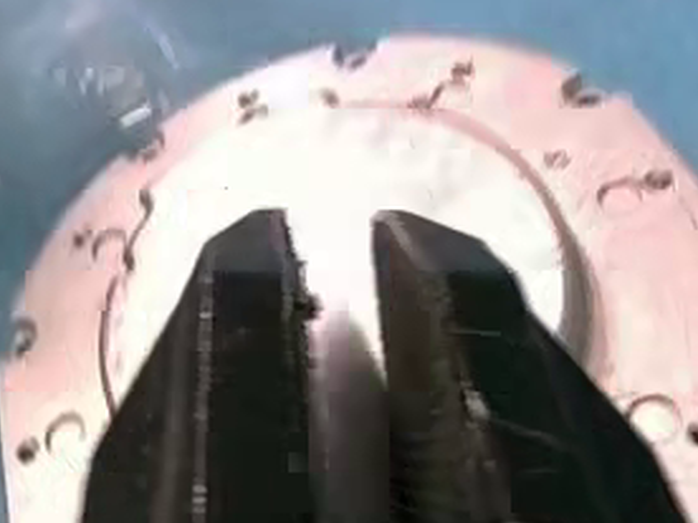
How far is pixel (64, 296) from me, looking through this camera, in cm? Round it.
about 12 centimeters
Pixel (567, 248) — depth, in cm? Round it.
about 11 centimeters
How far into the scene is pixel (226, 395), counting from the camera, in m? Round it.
about 0.07 meters
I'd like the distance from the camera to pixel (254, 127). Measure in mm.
about 133 millimeters
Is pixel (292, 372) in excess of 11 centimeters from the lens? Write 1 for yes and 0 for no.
0
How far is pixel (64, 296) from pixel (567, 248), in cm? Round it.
about 6 centimeters
